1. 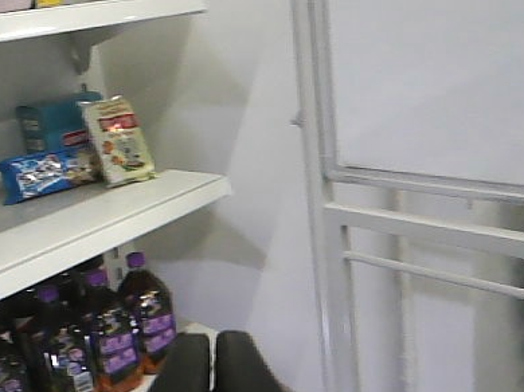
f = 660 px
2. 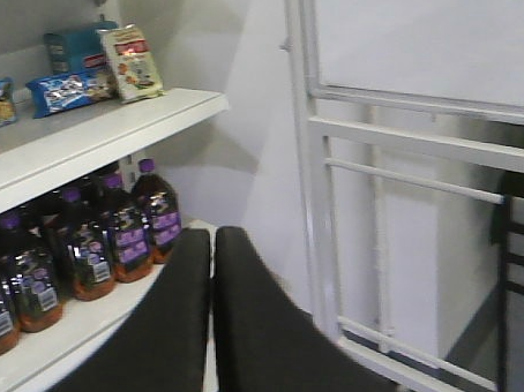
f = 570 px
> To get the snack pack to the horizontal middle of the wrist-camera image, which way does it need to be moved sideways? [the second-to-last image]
right
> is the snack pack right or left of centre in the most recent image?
left
